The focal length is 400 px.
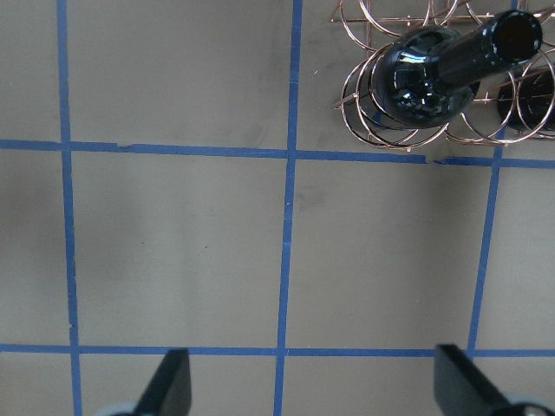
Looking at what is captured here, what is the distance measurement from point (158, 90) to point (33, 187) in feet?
0.576

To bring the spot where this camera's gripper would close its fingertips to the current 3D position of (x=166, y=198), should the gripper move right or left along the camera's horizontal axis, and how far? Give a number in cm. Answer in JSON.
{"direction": "left", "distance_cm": 14.1}

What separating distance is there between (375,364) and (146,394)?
44.1cm

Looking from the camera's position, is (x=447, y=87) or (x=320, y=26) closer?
(x=447, y=87)

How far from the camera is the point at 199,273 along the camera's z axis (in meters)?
0.467

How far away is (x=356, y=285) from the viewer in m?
0.480

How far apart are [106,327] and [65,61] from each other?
11.83 inches

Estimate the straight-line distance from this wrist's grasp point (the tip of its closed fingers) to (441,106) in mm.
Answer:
201

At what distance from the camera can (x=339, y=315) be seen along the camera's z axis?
486 mm

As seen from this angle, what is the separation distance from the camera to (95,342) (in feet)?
1.561

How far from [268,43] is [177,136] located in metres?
0.140

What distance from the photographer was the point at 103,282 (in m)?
0.463

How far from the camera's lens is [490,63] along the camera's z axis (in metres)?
0.202

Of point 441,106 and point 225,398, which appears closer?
point 441,106

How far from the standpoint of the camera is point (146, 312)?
18.60 inches

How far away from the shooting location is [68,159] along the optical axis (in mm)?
437

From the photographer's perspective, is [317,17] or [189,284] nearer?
[317,17]

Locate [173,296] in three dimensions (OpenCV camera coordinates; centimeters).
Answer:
(-12.8, 10.7, 47.1)

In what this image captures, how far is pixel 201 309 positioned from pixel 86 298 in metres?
0.134

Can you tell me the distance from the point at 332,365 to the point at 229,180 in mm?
261

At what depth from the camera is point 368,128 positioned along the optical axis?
0.330 m

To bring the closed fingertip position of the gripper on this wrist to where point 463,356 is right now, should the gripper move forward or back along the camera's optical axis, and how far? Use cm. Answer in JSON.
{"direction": "back", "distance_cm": 2.6}

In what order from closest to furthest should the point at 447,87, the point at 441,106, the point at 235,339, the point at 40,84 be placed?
the point at 447,87 → the point at 441,106 → the point at 40,84 → the point at 235,339

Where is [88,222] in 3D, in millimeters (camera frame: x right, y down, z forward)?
(-219, 19, 450)

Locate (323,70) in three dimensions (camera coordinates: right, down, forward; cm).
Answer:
(4.5, -14.6, 43.4)

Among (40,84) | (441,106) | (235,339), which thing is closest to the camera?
(441,106)

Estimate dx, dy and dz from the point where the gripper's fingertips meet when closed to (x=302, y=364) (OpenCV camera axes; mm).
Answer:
(13, 136, 335)
